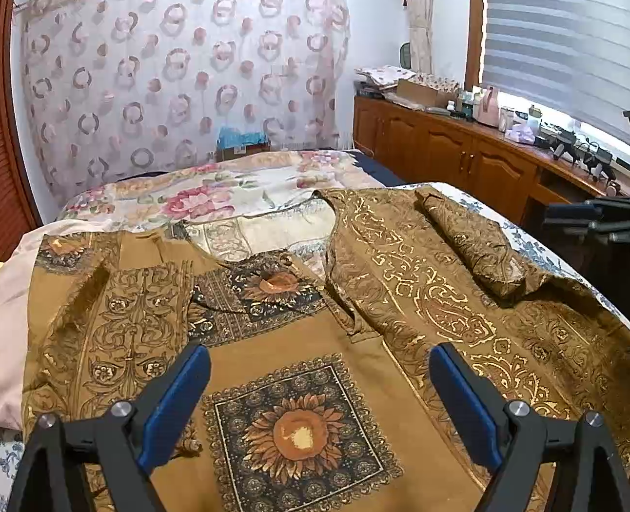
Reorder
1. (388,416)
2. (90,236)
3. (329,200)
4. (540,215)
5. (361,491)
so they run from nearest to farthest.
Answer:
(361,491) < (388,416) < (90,236) < (329,200) < (540,215)

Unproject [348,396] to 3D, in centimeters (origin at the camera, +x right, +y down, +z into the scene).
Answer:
(2.2, 9.1, 17.8)

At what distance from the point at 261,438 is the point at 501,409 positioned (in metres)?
0.138

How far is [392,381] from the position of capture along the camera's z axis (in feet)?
0.611

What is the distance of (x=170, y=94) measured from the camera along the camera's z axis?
1542 mm

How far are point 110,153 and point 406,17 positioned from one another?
2.392m

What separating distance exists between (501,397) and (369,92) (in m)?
2.247

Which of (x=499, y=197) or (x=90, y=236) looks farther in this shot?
(x=499, y=197)

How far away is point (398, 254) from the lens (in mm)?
298

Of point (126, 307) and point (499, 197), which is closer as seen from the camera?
point (126, 307)

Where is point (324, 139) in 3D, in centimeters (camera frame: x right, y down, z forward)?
(6.5, -86.8, 212.1)

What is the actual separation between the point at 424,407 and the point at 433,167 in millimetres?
1628

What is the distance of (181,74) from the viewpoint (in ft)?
4.928

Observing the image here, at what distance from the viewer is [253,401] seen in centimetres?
17.2

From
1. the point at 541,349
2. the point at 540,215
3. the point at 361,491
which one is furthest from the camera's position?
the point at 540,215

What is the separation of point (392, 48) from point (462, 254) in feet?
7.699

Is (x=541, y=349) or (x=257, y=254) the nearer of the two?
(x=541, y=349)

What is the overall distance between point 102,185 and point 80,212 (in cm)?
94.3

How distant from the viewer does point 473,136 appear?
123.8 centimetres

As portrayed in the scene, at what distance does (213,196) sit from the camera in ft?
3.446

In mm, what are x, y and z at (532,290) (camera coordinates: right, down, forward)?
(220, 34, 244)

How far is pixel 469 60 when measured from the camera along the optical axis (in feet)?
4.724

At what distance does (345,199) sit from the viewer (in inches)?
15.15
